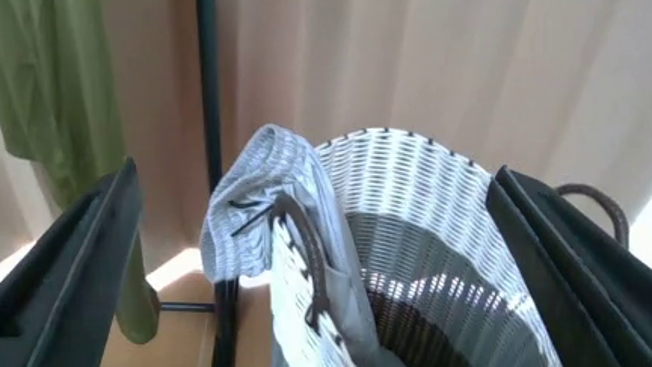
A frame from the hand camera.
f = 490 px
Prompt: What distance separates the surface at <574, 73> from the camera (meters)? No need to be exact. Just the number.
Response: 0.80

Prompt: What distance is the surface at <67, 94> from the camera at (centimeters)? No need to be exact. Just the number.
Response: 43

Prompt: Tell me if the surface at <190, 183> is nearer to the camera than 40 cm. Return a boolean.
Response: False

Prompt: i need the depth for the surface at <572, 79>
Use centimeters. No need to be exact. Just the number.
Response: 81

